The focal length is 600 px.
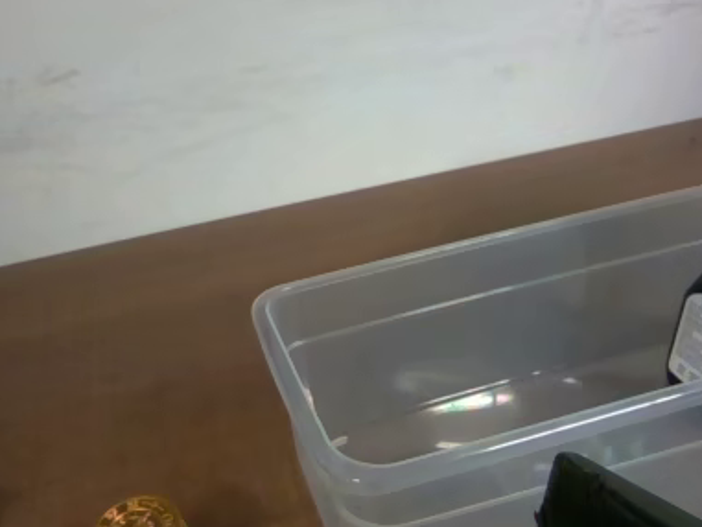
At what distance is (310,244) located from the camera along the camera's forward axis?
55.8 cm

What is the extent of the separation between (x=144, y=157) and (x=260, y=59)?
14.8 centimetres

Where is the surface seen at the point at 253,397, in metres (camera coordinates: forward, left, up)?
(0.374, 0.062, -0.085)

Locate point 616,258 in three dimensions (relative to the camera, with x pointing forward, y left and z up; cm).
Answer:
(35.8, -14.6, 0.2)

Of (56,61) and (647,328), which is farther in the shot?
(56,61)

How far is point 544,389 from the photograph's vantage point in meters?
0.37

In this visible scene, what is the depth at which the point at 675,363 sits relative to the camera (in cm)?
35.3

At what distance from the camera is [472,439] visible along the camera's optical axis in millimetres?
338

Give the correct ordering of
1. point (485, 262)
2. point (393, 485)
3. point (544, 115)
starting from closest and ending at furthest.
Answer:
point (393, 485) → point (485, 262) → point (544, 115)

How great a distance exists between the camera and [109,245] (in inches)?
23.14

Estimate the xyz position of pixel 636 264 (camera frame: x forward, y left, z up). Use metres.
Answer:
(0.365, -0.159, -0.001)

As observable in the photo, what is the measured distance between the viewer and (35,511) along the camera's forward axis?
0.30 m

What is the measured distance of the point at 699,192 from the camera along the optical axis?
0.36 metres

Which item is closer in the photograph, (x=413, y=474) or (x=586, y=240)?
(x=413, y=474)

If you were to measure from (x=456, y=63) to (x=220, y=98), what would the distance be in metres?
0.25

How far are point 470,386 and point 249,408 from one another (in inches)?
5.25

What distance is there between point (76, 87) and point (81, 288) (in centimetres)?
18.6

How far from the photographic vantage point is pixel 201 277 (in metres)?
0.52

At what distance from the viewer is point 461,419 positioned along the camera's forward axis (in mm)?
350

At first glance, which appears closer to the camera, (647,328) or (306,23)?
(647,328)

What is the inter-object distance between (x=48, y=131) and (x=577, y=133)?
57.8 centimetres

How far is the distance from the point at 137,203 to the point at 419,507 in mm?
475

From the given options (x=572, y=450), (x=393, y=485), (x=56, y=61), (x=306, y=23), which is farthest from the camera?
(x=306, y=23)
